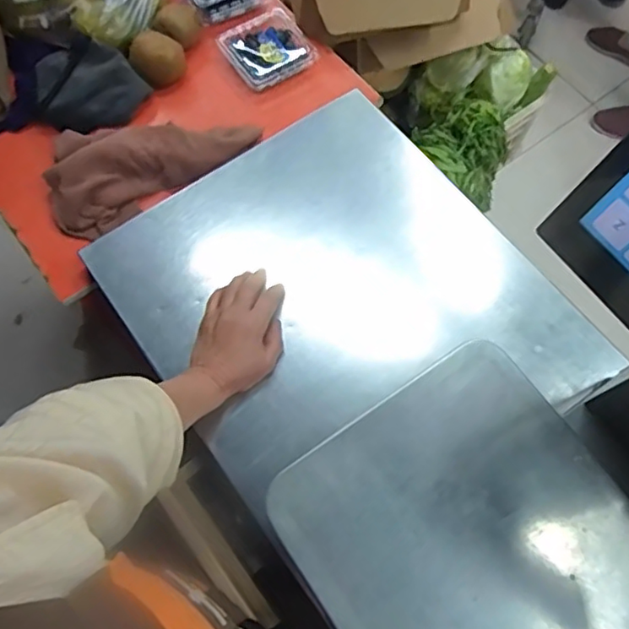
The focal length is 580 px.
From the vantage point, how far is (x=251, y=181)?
31.20 inches

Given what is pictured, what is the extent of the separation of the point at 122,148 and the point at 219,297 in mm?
274

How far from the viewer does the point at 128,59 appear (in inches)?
35.19

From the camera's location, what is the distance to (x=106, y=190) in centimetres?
80.9

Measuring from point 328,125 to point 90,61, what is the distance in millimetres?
379

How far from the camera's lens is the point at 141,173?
0.812 m

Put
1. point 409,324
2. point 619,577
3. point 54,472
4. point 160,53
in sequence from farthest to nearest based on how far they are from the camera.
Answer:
point 160,53 > point 409,324 > point 619,577 > point 54,472

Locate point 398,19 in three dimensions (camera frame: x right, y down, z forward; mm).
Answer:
(138, -482, 951)

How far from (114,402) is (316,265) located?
350mm

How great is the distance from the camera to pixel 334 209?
2.565 feet

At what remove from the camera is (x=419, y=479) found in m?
0.568

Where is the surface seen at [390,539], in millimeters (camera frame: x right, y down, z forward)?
(72, 213, 549)

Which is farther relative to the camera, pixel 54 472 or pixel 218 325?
pixel 218 325

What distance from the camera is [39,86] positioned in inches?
34.45

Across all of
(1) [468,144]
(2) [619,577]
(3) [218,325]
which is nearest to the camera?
(2) [619,577]

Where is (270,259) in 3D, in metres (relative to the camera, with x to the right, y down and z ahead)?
(-0.056, -0.071, 0.749)

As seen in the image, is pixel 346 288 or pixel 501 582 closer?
pixel 501 582

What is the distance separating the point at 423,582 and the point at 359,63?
0.864 metres

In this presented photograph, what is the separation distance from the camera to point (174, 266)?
74.6cm

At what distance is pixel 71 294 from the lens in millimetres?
794

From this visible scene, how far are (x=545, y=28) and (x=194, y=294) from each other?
219.0 cm

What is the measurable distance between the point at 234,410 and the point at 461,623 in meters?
0.321

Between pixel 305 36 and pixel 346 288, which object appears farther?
pixel 305 36
